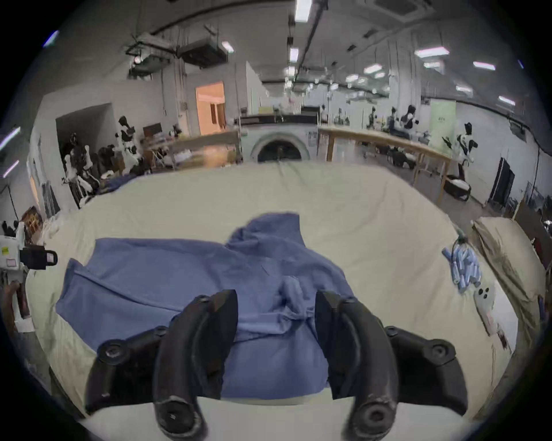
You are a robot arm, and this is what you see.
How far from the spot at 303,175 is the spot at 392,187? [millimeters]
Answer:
About 391 millimeters.
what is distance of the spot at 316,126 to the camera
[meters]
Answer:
About 1.056 meters.
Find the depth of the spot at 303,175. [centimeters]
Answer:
About 64.4 centimeters.
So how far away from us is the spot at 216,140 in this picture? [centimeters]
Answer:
About 123.5 centimeters.
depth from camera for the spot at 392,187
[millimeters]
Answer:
About 571 millimeters.
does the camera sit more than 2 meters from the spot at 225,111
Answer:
Yes.
